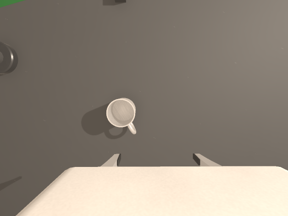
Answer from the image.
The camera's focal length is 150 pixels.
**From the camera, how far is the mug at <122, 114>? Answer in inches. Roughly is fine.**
18 in

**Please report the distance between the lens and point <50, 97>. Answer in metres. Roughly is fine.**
0.45 m

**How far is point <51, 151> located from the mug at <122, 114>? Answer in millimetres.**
253 mm

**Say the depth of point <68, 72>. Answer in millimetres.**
441 mm

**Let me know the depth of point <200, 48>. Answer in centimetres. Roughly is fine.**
45 cm

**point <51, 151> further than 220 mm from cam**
yes

